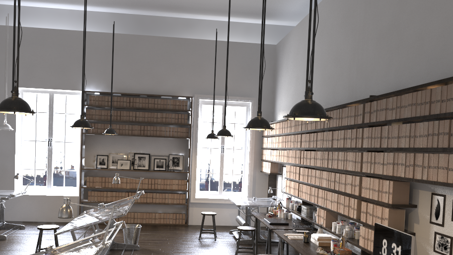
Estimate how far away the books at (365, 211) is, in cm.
492.1
